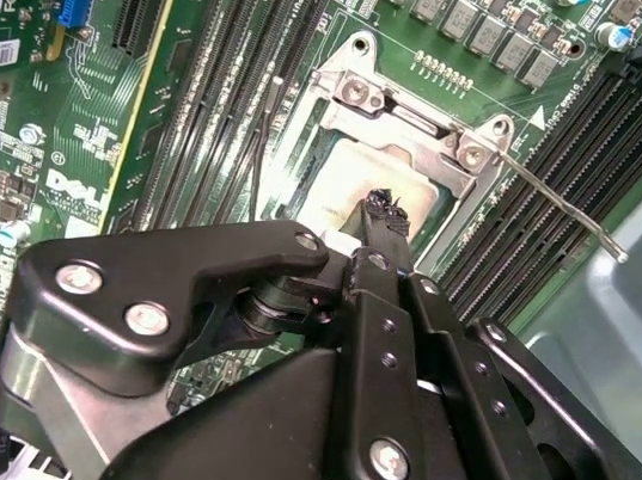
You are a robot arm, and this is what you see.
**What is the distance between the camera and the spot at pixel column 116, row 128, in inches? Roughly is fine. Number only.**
7

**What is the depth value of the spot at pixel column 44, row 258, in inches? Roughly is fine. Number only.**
3

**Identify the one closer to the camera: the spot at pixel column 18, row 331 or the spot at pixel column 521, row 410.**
spot at pixel column 18, row 331

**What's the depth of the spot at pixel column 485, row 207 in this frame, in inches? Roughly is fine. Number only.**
7

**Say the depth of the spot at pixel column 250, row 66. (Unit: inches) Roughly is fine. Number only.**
6

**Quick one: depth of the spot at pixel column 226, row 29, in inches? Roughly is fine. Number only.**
6

